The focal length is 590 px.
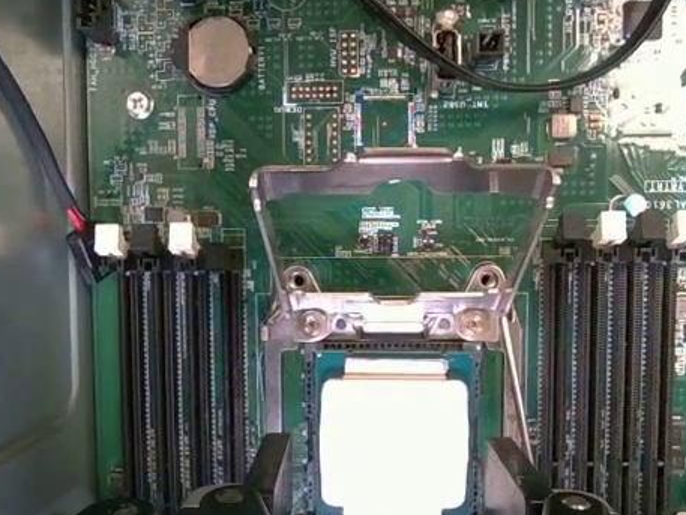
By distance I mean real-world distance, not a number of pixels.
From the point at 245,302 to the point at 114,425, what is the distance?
56 millimetres

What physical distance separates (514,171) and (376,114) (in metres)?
0.069

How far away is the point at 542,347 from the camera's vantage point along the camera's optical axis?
0.172m

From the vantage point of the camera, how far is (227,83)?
6.82 inches

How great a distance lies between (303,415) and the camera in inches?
6.93

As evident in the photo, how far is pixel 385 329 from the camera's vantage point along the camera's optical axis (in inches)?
6.72

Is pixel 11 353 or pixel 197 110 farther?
pixel 197 110

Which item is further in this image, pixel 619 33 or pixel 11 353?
pixel 619 33

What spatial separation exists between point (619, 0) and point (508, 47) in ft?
0.113

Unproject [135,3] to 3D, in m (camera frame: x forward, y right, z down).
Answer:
(0.179, -0.062, -0.076)

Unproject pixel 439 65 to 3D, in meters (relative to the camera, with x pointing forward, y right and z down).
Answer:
(0.157, 0.025, -0.050)

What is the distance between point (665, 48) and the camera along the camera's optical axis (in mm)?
173

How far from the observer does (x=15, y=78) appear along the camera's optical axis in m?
0.149

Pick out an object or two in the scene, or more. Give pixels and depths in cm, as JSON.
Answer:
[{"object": "cpu", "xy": [392, 451], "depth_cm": 16.8}]

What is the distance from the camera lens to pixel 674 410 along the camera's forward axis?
17.3cm

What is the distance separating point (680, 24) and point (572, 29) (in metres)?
0.031

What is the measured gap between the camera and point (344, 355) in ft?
0.561
